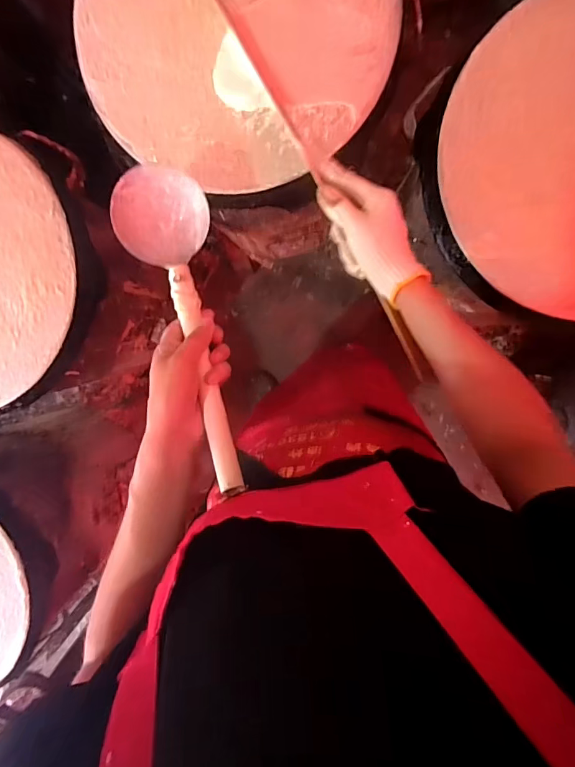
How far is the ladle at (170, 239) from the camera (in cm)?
40.6
